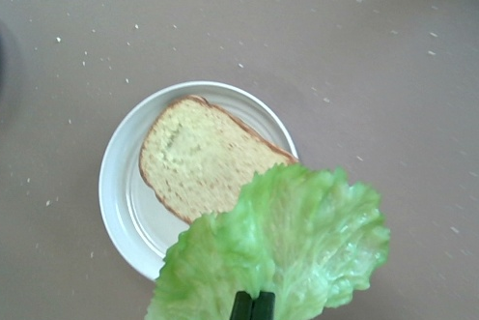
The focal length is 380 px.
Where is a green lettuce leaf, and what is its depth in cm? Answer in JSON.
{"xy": [303, 236], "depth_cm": 16.5}
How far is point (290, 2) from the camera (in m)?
0.39
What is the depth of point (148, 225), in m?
0.37
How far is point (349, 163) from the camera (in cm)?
36.7
